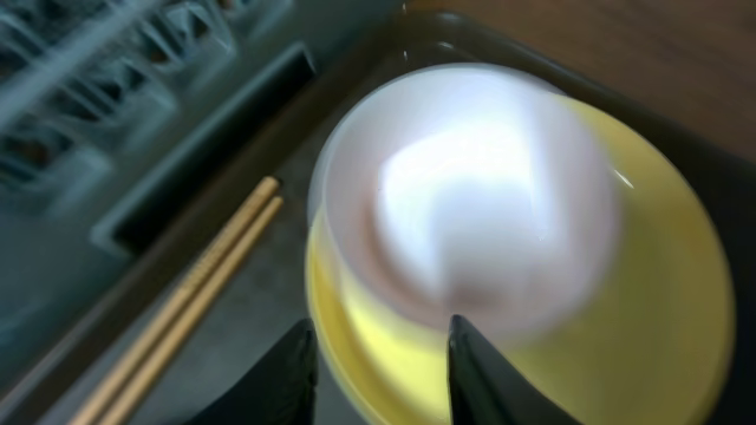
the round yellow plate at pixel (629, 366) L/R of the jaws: Right
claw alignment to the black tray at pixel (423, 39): Right 1.2 inches, up 2.7 inches
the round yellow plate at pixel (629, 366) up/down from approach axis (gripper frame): Down 2.4 inches
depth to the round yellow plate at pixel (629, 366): 6.6 inches
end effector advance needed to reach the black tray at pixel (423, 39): 7.7 inches
